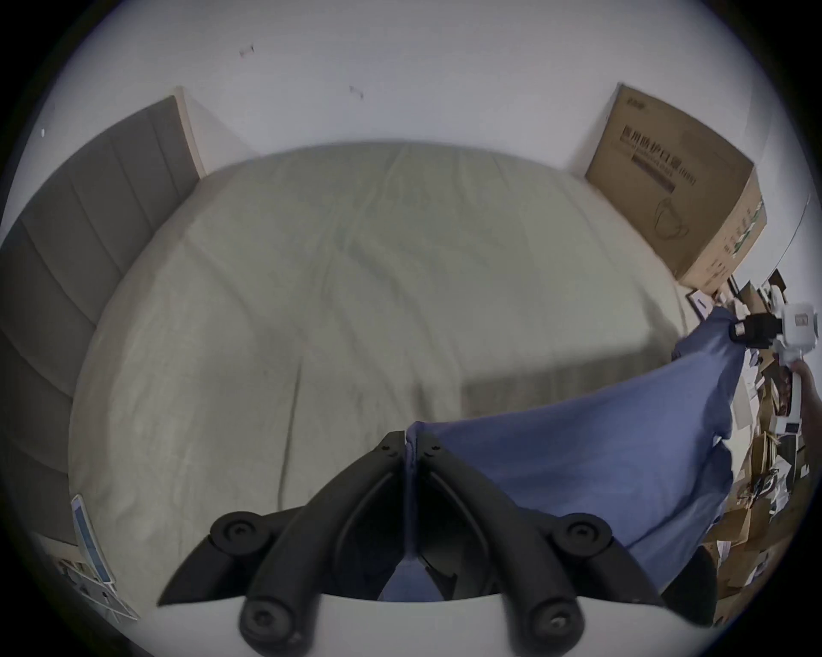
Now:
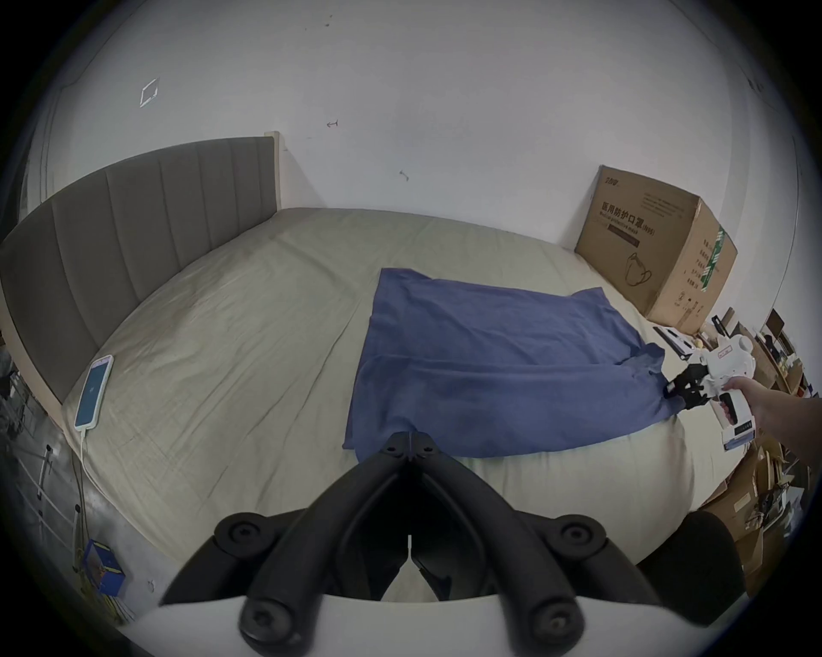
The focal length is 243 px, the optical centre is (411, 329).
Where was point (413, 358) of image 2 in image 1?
hidden
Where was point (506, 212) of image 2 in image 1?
[503, 130]
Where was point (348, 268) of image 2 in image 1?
[274, 280]
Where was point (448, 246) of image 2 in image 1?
[433, 190]
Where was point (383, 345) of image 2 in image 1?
hidden
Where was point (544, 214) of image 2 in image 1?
[551, 132]
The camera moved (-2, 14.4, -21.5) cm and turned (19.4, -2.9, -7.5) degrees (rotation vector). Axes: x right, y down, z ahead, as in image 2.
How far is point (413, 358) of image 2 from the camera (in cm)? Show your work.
Match in image 1: hidden, so can't triangulate
Estimated depth ≈ 32.2 cm
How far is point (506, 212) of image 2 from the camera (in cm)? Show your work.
Match in image 1: (503, 130)
Lens distortion: too large to triangulate
Estimated depth ≈ 98.8 cm
